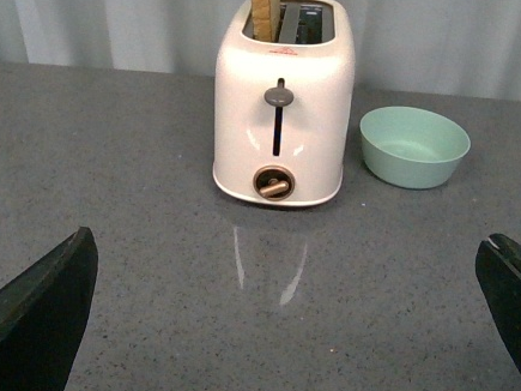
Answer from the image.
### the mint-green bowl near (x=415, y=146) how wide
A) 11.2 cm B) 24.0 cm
A)

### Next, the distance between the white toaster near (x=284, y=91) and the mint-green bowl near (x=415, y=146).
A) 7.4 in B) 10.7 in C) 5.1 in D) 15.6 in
B)

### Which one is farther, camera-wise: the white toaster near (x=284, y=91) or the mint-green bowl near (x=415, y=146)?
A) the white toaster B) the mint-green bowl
B)

